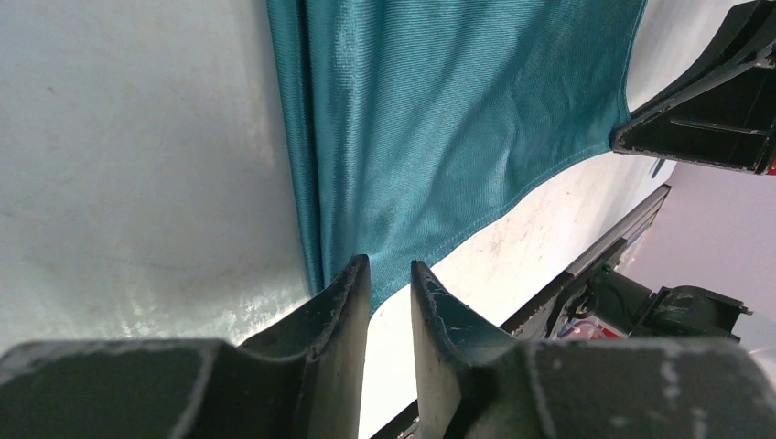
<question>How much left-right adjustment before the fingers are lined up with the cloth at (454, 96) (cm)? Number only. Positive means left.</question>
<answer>-2.6</answer>
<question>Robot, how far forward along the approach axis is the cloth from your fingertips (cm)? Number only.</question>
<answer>4.8</answer>
